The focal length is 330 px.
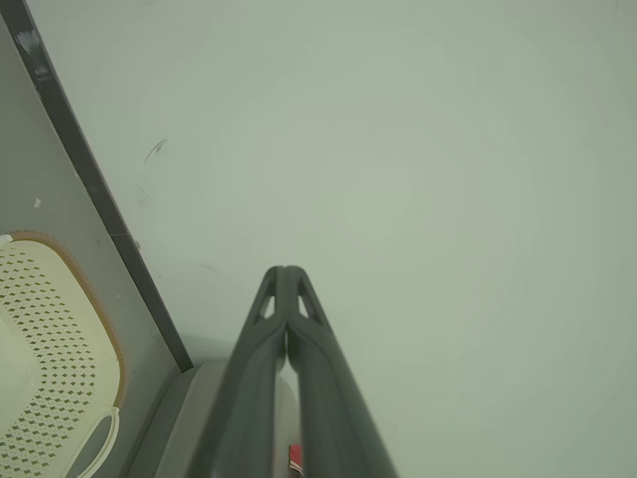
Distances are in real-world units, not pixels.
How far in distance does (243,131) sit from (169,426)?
594mm

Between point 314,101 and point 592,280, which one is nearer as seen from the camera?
point 314,101

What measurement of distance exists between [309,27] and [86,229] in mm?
516

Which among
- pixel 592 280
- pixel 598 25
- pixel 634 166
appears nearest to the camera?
pixel 598 25

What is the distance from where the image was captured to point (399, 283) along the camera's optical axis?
657mm

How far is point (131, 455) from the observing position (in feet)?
2.097

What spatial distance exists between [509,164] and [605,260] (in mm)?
263

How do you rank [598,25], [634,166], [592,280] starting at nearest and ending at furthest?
[598,25] → [634,166] → [592,280]

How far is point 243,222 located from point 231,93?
0.738ft

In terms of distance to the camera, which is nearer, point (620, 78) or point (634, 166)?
point (620, 78)

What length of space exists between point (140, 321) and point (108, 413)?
312mm

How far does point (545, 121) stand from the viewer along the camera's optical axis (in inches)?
18.56

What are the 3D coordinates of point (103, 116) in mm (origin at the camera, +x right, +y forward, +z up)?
(-355, 504, 203)

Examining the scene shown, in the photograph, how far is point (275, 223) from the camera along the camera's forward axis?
0.600 metres

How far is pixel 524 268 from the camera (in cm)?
61.0

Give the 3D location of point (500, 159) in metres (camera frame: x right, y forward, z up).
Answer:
(0.273, 0.508, 0.120)

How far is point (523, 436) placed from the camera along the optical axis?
90.1 cm

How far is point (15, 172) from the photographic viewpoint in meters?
0.438

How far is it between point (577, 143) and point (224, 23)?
527mm

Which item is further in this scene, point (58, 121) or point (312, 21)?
point (58, 121)

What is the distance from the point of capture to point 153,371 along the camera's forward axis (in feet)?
2.448

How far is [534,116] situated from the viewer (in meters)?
0.469

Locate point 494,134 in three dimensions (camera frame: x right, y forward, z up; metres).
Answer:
(0.255, 0.489, 0.152)
